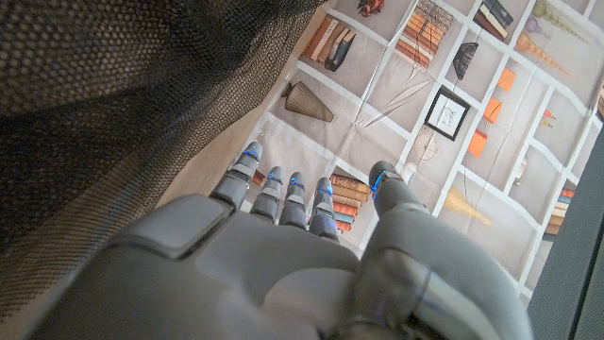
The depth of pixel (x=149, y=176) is 0.22 metres.
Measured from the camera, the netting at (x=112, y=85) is 0.14 metres away.
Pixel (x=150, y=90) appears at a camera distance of 0.17 metres.
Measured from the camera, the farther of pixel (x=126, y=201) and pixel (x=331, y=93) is pixel (x=331, y=93).
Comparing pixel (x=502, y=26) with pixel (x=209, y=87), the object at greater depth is pixel (x=502, y=26).
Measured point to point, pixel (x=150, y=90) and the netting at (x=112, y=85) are 0.03 metres apart.
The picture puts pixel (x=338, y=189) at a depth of 0.52 metres.
